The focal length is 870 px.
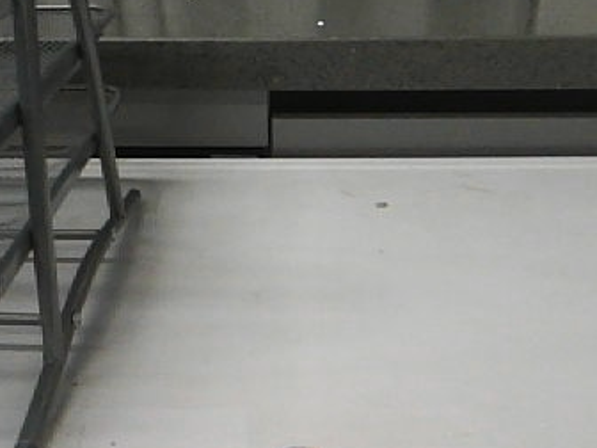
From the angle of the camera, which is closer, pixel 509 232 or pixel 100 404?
pixel 100 404

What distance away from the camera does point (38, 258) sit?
41.1 cm

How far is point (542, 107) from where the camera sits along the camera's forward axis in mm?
690

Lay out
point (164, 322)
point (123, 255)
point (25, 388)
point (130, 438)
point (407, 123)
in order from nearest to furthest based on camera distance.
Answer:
point (130, 438) → point (25, 388) → point (164, 322) → point (123, 255) → point (407, 123)

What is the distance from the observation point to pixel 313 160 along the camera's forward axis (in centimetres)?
69.6

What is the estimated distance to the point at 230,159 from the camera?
70.1 centimetres

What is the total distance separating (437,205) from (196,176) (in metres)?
0.183

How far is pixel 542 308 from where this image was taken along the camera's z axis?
0.497m

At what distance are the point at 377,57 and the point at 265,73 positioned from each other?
8.4 cm

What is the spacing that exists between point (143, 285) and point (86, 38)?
0.476 feet

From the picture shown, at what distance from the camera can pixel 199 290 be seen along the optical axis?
515 millimetres

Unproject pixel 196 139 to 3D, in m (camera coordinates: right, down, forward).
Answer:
(-0.082, -0.067, 0.702)

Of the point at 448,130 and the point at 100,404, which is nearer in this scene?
the point at 100,404

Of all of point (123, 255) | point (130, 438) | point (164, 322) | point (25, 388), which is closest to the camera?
point (130, 438)

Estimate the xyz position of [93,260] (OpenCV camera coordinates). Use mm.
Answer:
(-120, 21, 506)

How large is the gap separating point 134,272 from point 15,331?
0.291 feet

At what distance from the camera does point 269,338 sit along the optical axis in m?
0.468

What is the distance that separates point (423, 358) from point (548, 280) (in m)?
0.117

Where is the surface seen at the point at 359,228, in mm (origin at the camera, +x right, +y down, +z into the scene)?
(41, 3, 590)

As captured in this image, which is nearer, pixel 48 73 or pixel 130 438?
pixel 130 438

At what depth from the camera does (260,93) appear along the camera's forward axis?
68.2cm

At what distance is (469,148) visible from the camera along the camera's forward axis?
70.1 centimetres

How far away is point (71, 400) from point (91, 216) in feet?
0.653
